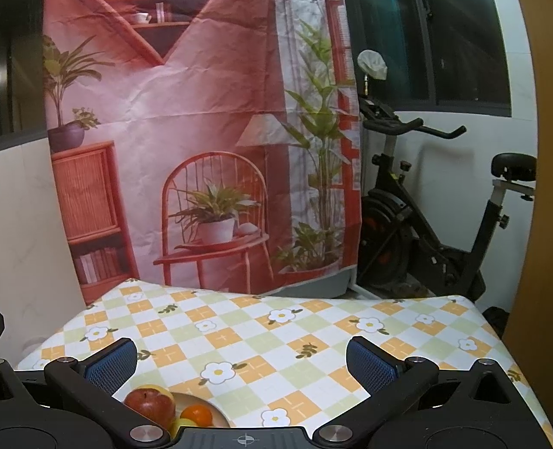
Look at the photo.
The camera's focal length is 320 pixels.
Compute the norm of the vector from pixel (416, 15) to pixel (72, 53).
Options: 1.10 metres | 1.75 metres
1.75 metres
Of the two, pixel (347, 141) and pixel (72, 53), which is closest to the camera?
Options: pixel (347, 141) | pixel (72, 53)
pixel (72, 53)
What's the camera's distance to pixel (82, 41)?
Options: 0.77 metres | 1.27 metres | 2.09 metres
0.77 metres
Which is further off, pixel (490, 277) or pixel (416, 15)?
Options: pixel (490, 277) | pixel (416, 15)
pixel (416, 15)
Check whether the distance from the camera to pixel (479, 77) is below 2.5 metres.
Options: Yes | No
Yes
